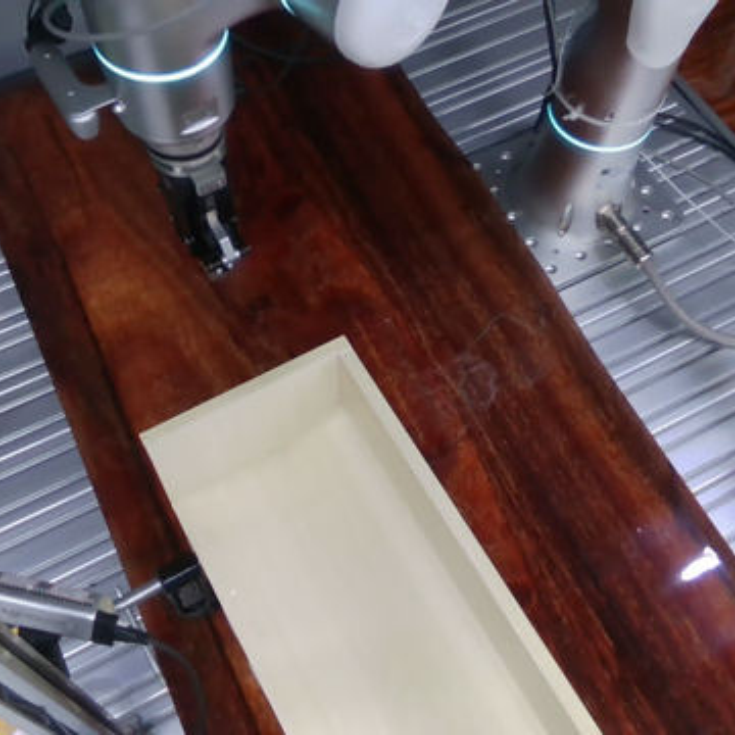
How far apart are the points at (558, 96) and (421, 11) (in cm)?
46.9
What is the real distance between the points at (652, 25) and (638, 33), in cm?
1.9
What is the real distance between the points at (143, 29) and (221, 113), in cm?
11.5
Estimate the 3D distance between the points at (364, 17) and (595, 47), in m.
0.45
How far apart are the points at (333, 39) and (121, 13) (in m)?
0.14
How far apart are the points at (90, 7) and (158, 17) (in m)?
0.05
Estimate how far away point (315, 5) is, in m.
0.64
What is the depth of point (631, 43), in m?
0.94
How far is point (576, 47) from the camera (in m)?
1.01
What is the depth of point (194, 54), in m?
0.68
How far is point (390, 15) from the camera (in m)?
0.62
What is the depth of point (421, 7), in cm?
63.9
